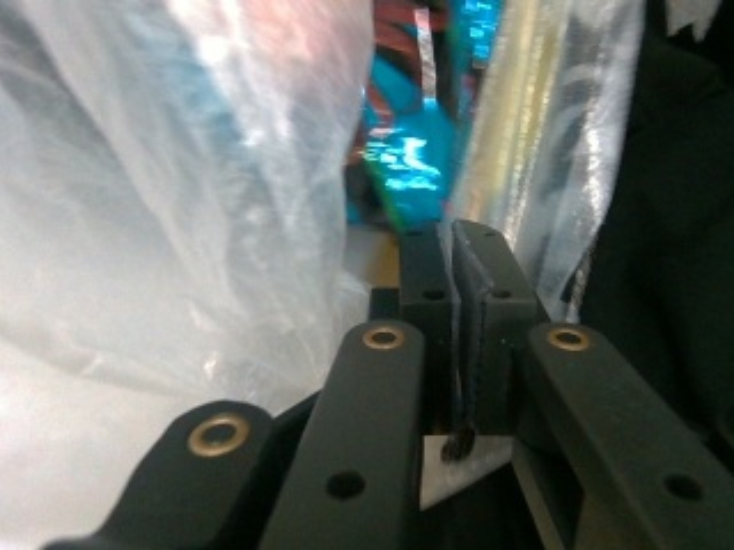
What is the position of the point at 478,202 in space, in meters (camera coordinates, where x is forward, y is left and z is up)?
(0.122, -0.028, 0.018)

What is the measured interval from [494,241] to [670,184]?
168 millimetres

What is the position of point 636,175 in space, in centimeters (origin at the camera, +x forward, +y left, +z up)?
(22.4, -12.8, 4.7)

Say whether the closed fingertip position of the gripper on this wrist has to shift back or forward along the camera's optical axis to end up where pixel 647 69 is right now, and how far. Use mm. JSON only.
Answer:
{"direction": "forward", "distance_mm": 151}

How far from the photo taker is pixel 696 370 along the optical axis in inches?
7.11

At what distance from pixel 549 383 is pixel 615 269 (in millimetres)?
170

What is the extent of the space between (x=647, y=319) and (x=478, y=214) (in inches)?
4.79

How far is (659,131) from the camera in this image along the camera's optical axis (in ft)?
0.76

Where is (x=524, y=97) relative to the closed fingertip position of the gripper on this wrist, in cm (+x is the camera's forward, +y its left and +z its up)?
(0.7, -1.8, 4.5)

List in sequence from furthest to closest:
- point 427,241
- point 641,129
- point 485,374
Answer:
point 641,129, point 427,241, point 485,374

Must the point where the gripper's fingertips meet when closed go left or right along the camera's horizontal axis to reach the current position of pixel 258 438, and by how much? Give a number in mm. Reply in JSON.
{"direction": "left", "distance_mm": 33}

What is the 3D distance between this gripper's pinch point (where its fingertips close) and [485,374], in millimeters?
32

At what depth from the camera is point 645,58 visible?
26.6cm

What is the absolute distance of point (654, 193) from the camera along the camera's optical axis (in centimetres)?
21.8

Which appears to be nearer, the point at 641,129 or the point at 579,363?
the point at 579,363

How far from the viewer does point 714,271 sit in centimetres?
19.2

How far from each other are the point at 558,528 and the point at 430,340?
3.4 centimetres

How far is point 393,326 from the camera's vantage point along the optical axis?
7.9 centimetres

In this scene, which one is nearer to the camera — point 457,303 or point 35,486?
point 457,303

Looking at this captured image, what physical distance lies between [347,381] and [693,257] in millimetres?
194

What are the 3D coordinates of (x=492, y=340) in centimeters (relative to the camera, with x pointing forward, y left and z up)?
(8.0, -2.1, -1.1)

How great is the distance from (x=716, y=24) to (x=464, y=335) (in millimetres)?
393

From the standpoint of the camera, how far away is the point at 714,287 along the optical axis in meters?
0.19

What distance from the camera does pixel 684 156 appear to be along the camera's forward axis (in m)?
0.22

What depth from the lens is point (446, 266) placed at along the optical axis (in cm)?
9.7

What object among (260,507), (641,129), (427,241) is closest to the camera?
(260,507)

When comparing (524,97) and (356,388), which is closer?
(356,388)
